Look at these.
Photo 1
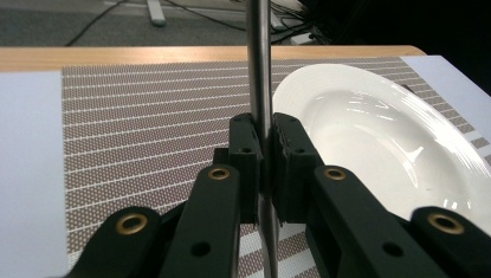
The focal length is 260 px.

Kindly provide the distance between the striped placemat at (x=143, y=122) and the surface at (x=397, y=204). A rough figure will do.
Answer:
9 inches
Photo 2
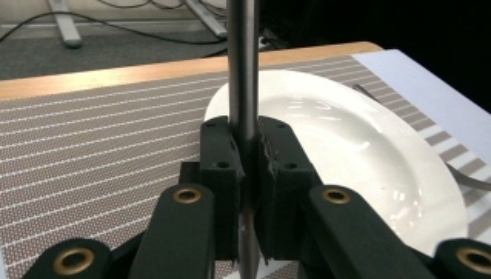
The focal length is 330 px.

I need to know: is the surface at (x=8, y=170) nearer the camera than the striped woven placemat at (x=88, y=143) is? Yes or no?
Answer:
yes
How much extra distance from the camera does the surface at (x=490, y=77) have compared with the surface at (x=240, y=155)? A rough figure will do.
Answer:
40 inches
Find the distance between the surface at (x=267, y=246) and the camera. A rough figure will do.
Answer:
3 inches
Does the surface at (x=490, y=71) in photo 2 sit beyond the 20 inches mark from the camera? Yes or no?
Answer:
yes
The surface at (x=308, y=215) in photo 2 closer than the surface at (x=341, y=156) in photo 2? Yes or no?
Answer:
yes
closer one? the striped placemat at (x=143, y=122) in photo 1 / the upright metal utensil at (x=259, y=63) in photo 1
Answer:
the upright metal utensil
